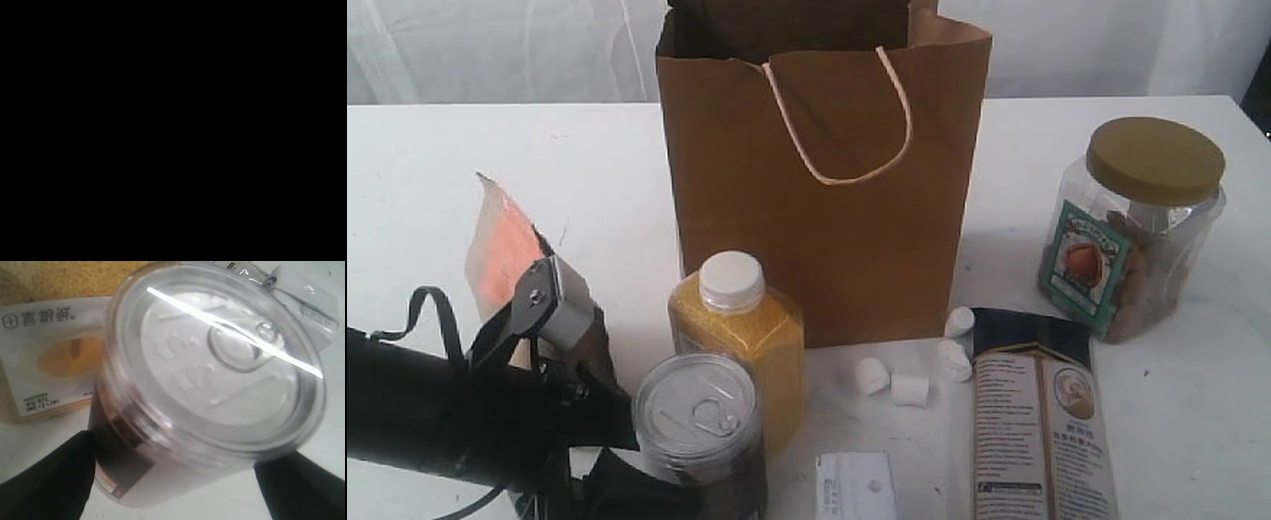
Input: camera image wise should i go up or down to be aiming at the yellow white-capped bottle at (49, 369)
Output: Up
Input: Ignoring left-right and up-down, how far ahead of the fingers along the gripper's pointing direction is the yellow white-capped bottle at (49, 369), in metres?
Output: 0.026 metres
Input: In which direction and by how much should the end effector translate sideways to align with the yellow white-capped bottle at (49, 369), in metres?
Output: 0.063 metres to the left
